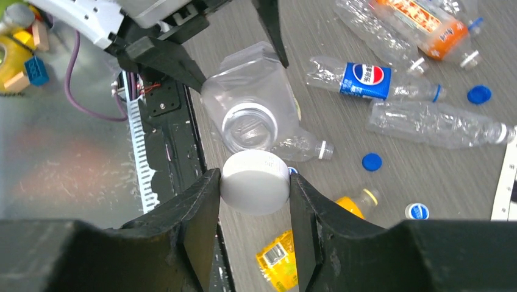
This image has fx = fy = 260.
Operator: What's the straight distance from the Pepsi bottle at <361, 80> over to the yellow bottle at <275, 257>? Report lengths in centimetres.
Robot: Close to 31.3 cm.
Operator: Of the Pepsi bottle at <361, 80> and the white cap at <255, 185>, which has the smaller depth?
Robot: Looks like the white cap.
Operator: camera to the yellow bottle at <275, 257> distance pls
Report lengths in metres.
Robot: Depth: 0.378 m.
